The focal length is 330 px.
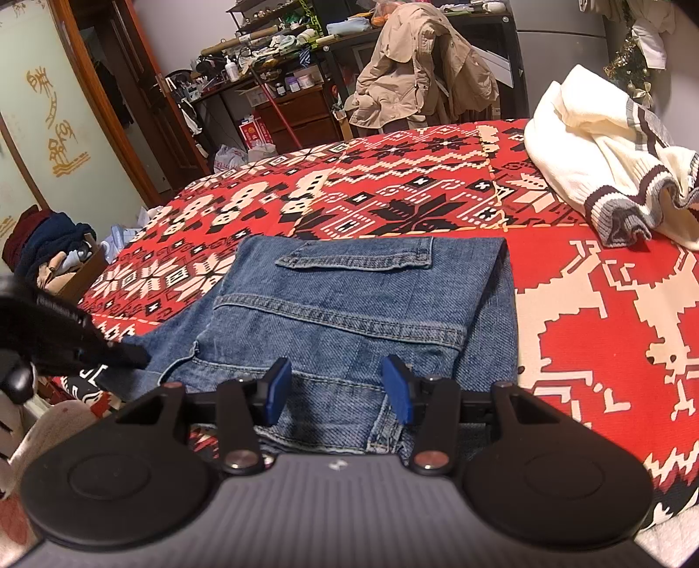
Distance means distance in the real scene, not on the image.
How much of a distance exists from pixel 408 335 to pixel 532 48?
1.64 metres

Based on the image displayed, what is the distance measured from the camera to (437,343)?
167mm

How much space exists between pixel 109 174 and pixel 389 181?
6.328 ft

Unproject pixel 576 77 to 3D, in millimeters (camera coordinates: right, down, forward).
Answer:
(281, -246, 242)

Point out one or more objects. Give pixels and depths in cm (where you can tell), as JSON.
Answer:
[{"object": "red patterned blanket", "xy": [603, 315], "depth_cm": 16.1}, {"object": "cream sweater", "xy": [611, 149]}]

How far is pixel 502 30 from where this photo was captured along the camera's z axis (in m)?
1.02

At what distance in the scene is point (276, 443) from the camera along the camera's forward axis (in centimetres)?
15.6

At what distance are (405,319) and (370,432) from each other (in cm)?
7.0

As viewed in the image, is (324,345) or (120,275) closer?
(324,345)

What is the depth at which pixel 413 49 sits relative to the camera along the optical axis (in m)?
0.84

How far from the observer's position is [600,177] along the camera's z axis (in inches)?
8.39

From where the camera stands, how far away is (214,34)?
5.696 feet

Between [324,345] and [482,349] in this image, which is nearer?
[482,349]

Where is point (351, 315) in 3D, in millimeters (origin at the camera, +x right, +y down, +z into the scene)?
(9, 17, 199)

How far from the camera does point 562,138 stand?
0.919ft

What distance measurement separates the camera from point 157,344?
257 millimetres

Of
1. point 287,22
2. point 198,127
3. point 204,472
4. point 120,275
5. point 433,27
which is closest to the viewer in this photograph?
point 204,472

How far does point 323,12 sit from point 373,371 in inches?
75.01
